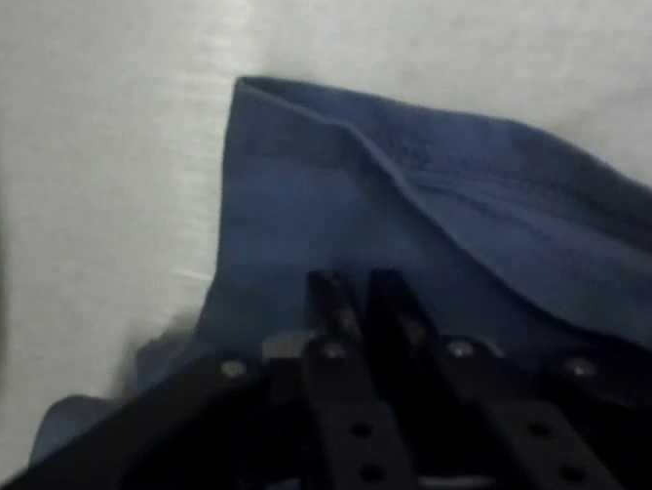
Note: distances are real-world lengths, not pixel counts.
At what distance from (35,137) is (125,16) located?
0.043 metres

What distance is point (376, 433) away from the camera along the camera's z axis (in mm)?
99

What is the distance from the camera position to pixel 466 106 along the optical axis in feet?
0.571

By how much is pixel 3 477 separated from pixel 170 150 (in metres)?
0.119

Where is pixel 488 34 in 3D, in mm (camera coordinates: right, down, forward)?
(37, -48, 170)

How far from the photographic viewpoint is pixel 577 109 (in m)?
0.171

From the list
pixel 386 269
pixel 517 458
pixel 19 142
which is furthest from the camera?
pixel 19 142

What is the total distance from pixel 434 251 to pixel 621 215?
0.132 feet

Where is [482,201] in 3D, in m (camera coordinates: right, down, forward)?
(0.035, -0.010, 0.171)

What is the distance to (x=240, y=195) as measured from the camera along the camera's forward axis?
17.9 centimetres

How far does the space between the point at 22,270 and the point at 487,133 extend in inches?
5.22

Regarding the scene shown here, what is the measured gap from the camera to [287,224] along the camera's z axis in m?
0.177

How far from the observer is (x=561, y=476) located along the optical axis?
0.309 feet

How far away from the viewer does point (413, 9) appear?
0.560ft

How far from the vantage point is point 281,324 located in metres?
0.182

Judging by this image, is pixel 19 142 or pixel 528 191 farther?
pixel 19 142

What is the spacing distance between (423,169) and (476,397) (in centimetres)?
7.3

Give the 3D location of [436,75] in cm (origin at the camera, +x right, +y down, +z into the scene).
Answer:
(2.5, -4.0, 17.3)

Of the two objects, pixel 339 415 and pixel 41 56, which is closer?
pixel 339 415

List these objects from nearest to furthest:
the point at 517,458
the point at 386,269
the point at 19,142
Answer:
the point at 517,458 < the point at 386,269 < the point at 19,142

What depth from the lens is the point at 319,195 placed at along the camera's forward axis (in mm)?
175

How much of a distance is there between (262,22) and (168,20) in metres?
0.025
